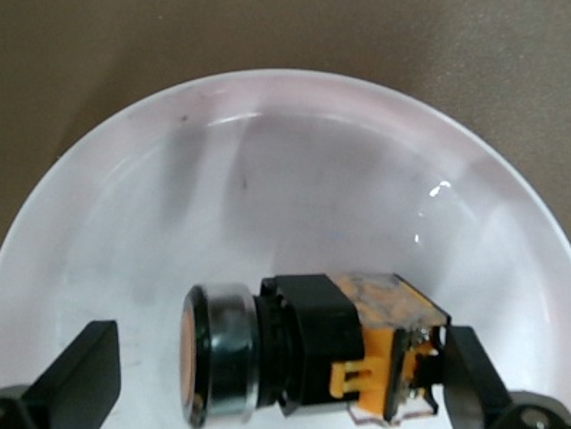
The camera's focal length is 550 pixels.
Measured from the fingertips in the gripper frame, the pale round plate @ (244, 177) lies one centimetre left, five centimetres up and two centimetres forward.
